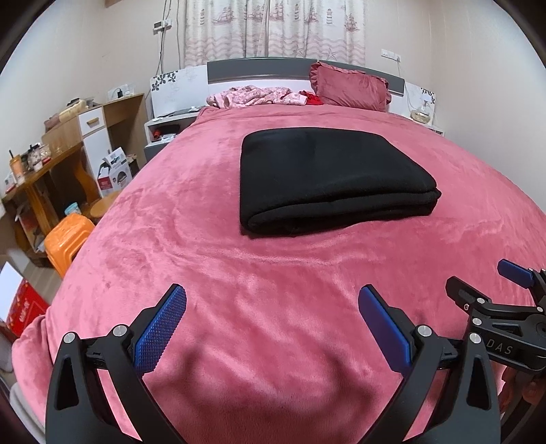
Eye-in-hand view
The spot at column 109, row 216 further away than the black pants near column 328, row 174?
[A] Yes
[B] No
A
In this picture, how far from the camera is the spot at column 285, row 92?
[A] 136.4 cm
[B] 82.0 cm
A
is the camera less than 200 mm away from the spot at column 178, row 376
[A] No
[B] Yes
B
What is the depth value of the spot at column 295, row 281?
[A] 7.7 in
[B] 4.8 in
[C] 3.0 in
A
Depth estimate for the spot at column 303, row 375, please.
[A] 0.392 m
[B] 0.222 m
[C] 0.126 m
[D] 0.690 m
C
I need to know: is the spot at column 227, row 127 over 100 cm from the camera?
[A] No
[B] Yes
A
